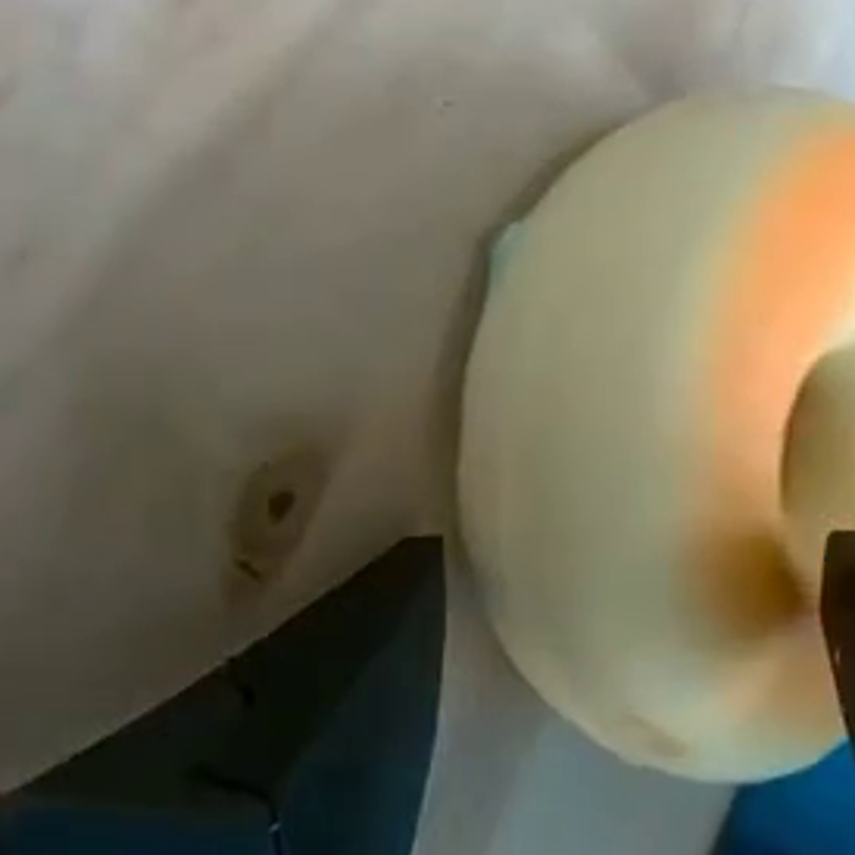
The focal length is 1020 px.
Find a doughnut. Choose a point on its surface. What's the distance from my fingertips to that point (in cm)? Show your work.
Where the fingertips would meet: at (658, 595), depth ≈ 10.9 cm
Doughnut: at (725, 376), depth ≈ 10.0 cm
Forward = object depth - fingertip depth = 10.0 - 10.9 = -0.9 cm
Right of the fingertips ≈ 0.6 cm
Down from the fingertips ≈ -2.3 cm
Straight-line distance = √(forward² + right² + down²) = √((-0.9)² + 0.6² + (-2.3)²) = 2.5 cm
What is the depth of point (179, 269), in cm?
9.1
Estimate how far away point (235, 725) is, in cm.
6.6
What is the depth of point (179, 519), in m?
0.093
